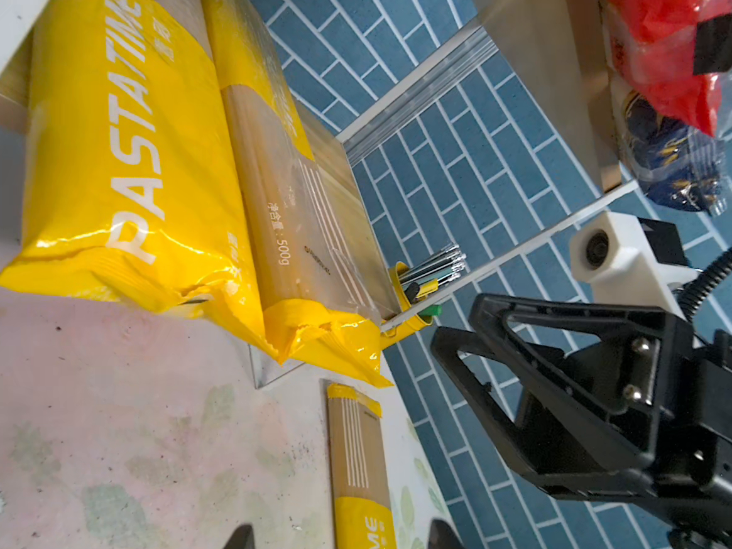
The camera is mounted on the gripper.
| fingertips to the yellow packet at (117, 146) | 12.1 cm |
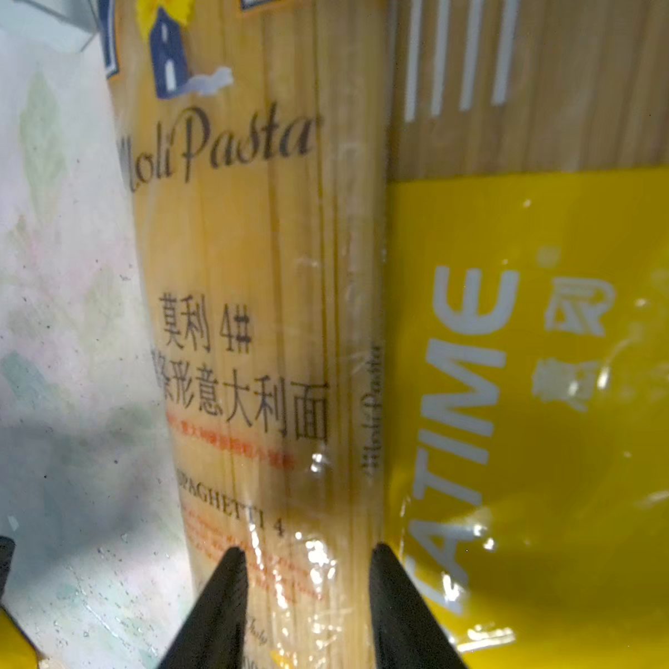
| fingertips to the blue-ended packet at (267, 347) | 5.2 cm |
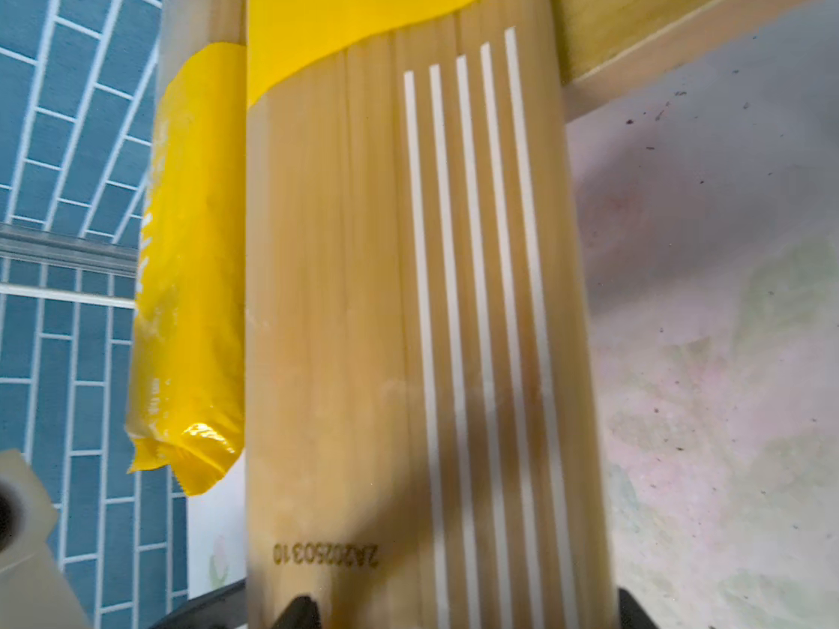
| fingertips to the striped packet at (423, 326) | 5.1 cm |
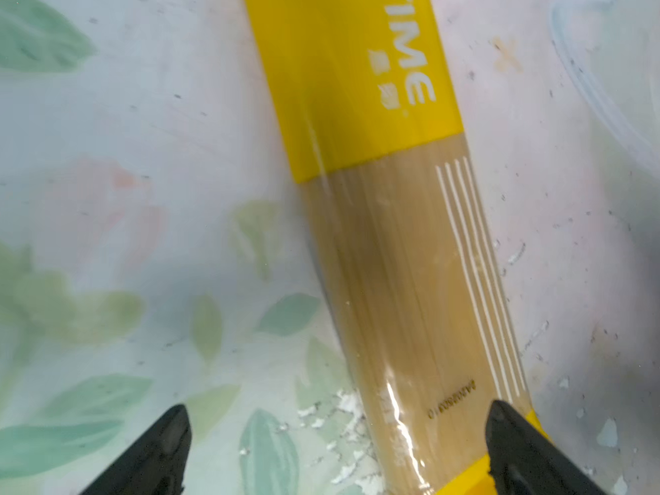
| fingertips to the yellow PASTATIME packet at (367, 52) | 11.8 cm |
